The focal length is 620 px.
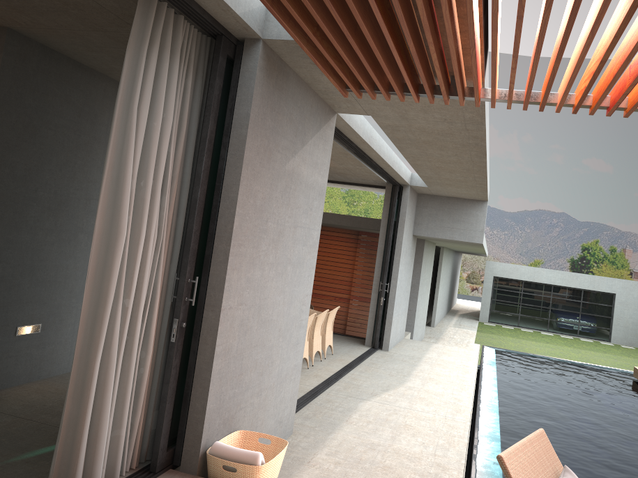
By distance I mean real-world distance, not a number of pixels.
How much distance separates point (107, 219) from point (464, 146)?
4.76 m

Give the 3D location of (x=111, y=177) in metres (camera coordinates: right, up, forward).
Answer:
(-1.21, 0.36, 3.57)

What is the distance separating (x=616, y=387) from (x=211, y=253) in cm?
1019

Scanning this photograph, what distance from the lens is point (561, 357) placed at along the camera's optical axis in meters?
19.5

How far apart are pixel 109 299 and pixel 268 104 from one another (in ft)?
5.92

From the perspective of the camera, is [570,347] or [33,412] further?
[570,347]

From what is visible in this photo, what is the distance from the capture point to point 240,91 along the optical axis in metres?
4.21

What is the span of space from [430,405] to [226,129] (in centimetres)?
540

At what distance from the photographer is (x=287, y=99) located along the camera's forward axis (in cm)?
484

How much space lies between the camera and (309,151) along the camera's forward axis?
5568 millimetres

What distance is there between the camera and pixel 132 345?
12.6 feet

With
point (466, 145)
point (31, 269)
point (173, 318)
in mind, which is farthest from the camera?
point (466, 145)

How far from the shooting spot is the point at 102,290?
3.56 metres

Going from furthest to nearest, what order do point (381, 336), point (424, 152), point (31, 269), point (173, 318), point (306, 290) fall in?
point (381, 336) > point (424, 152) > point (306, 290) > point (31, 269) > point (173, 318)

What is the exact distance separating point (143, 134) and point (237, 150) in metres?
0.72

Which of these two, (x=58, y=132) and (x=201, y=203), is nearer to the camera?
(x=201, y=203)

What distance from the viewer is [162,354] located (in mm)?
4240

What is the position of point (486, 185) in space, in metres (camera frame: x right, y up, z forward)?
(2.88, 0.92, 10.54)

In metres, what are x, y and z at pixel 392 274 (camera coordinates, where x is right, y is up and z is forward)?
(1.44, -0.68, 12.15)

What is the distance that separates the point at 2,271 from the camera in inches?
202

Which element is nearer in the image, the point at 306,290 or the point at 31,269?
the point at 31,269

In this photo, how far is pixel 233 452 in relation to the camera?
4.16 m

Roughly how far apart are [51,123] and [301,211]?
2343 millimetres
